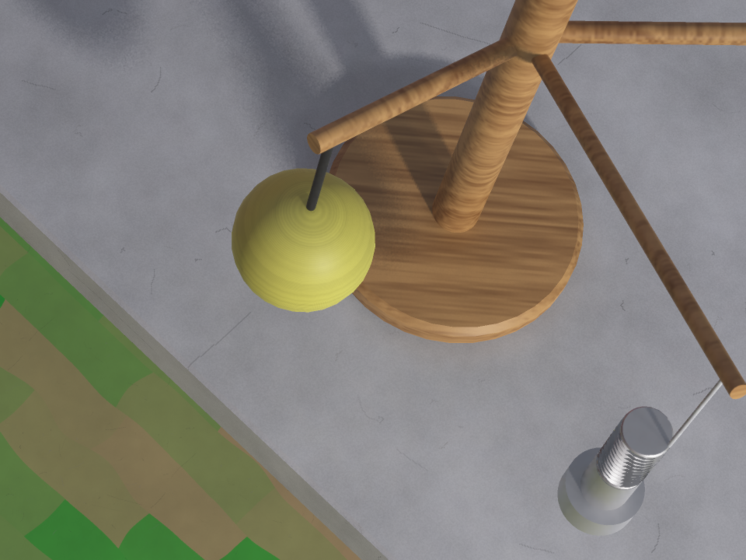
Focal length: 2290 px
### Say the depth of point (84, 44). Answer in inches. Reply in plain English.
The camera is 40.4 inches from point (84, 44).

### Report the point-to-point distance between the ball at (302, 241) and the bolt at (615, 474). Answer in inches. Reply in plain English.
I'd say 5.9 inches.

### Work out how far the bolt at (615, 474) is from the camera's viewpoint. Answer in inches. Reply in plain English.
Approximately 32.8 inches.

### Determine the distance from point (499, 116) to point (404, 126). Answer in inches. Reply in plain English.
~4.8 inches

